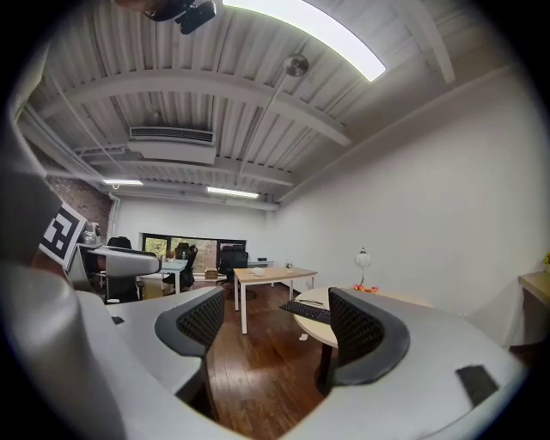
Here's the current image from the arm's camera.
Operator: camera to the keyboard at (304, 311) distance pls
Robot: 0.72 m
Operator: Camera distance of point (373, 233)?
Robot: 1.53 m
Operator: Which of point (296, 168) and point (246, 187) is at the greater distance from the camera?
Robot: Point (246, 187)
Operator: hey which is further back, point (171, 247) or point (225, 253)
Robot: Point (171, 247)
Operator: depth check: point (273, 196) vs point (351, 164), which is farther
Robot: Point (273, 196)
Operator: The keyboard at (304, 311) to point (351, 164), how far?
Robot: 2.18 m
